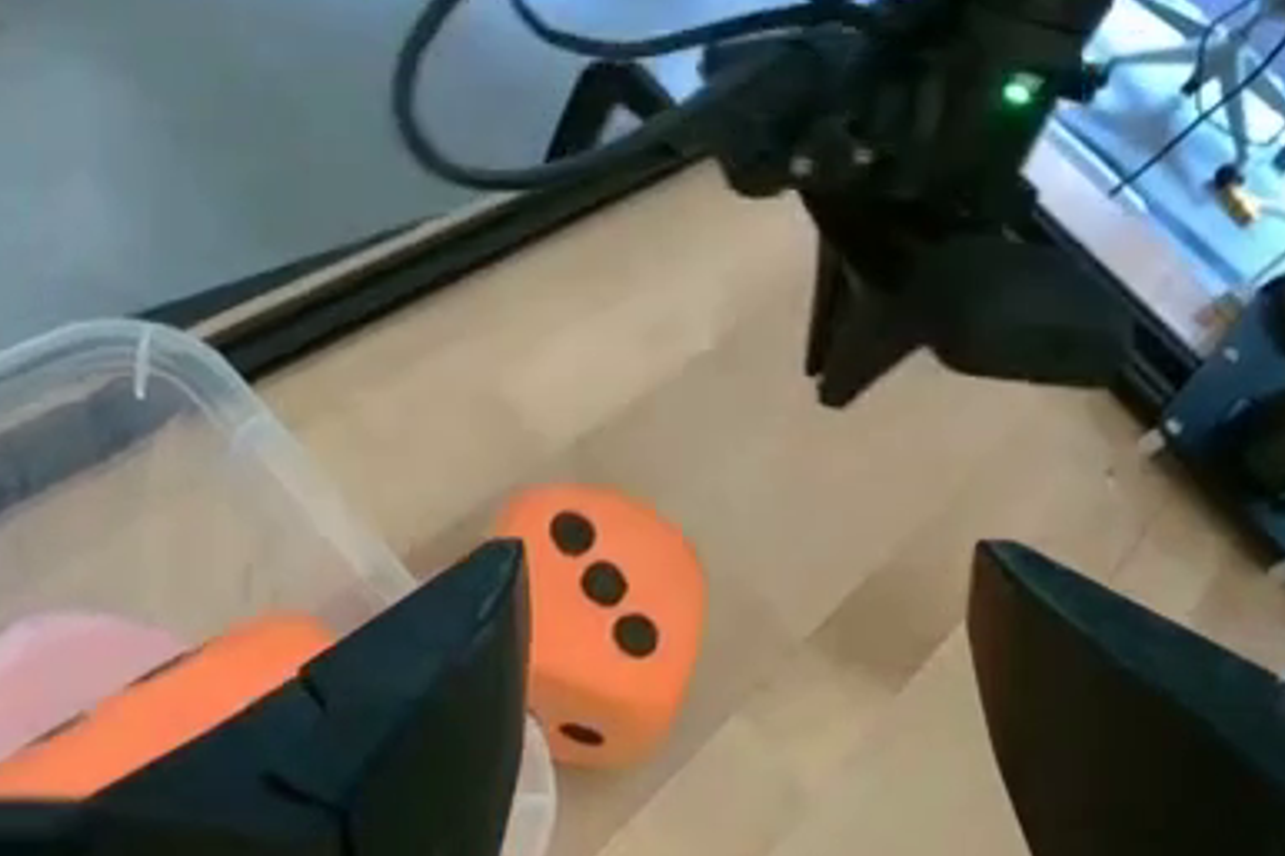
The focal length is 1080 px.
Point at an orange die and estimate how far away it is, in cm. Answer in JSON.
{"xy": [610, 557], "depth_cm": 39.1}
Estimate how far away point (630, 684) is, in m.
0.37
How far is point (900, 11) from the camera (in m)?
0.32
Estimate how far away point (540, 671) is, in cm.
36.4
